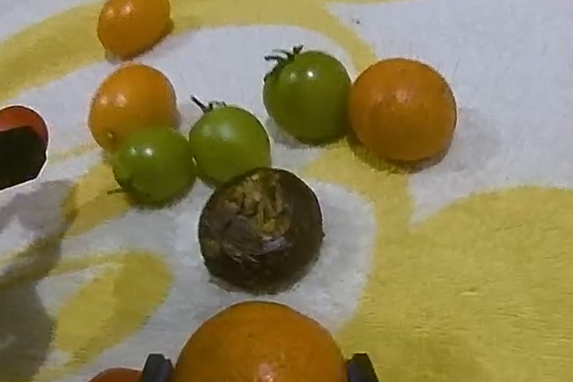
Q1. With the gripper opened to 2 cm, will the dark wrinkled fruit fit between the fingers? Return a boolean.
A1. False

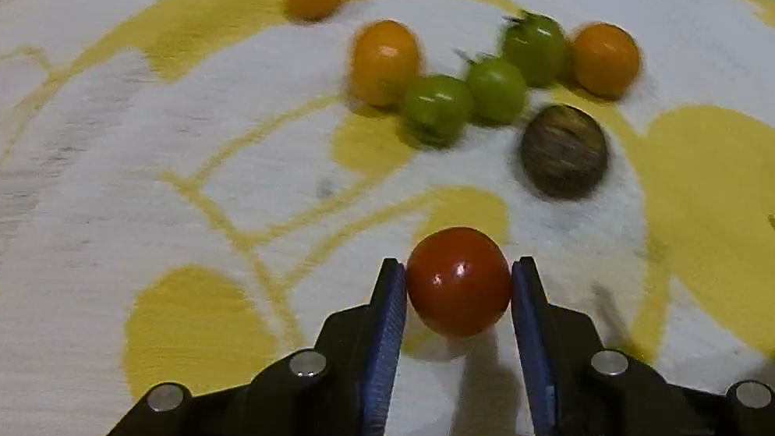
Q2. With the gripper opened to 2 cm, will the dark round fruit fit between the fingers? Return a boolean.
A2. False

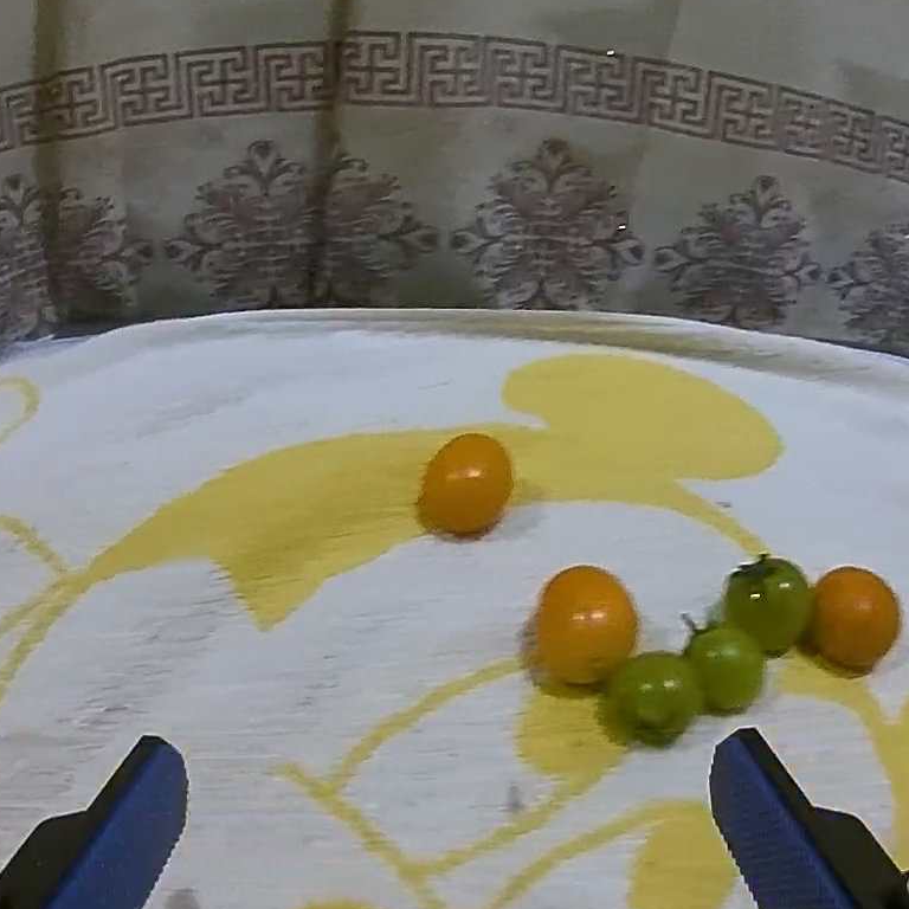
Q3. With the gripper opened to 5.2 cm, will the lone orange fruit fit between the fingers? Return a boolean.
A3. True

